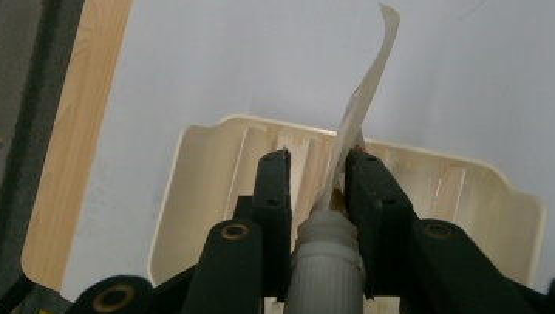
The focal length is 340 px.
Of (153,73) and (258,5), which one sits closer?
(258,5)

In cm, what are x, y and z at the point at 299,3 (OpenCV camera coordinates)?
(2.1, -14.6, 31.9)

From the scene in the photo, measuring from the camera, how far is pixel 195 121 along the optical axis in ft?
1.116

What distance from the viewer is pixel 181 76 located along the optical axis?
0.347m

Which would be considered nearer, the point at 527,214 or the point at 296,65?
the point at 527,214

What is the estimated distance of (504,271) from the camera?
0.691 ft

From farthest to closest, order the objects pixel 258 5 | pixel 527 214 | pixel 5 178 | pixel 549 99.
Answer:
1. pixel 5 178
2. pixel 258 5
3. pixel 549 99
4. pixel 527 214

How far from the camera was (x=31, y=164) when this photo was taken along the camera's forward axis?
1.167m

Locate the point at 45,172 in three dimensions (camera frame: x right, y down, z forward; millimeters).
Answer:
(-281, 19, 409)

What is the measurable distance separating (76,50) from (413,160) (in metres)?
0.400

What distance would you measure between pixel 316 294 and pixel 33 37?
1.481 meters

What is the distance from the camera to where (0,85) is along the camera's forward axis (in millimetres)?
1211

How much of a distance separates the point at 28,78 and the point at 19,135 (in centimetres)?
20.4

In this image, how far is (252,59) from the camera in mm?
328

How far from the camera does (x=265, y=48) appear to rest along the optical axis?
32.6cm

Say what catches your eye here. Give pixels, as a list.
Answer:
- spouted pouch (356, 119)

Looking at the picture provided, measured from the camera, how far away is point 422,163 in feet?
0.885

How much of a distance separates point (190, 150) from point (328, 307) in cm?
19.8
